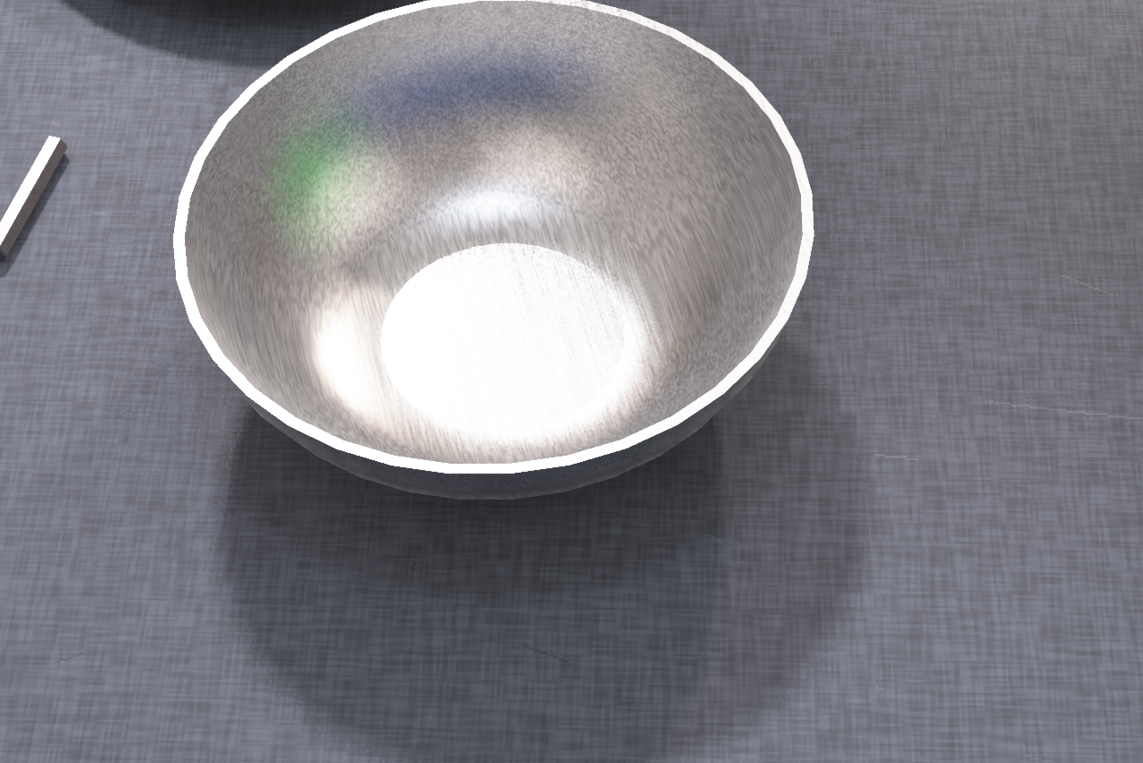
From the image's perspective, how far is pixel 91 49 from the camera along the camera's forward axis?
33.21 inches

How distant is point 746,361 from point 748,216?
2.99 inches

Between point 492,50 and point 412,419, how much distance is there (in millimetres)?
116

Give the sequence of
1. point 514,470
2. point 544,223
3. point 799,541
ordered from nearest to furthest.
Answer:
point 514,470 < point 799,541 < point 544,223

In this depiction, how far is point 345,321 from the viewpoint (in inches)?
30.09

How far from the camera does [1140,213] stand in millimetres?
788

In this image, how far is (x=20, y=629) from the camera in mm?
710

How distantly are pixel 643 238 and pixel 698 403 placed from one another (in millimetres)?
107

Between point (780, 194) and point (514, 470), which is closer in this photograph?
point (514, 470)

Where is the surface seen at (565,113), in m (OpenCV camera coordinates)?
(-0.002, -0.078, 0.786)

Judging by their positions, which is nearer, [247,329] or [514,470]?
[514,470]

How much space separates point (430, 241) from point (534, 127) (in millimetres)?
46

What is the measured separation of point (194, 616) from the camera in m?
0.710

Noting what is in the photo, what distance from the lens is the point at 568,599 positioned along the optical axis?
71.0 centimetres

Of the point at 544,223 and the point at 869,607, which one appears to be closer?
the point at 869,607

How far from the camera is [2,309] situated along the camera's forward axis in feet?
2.554

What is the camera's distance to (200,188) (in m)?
0.735

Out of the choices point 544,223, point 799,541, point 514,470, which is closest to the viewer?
point 514,470

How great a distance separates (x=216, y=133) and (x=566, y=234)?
0.353ft

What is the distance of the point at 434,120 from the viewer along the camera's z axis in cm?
78.7

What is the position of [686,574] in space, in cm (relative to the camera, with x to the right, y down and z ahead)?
(3.1, 5.1, 71.4)

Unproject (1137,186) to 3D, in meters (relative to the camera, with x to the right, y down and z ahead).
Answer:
(0.167, -0.058, 0.794)
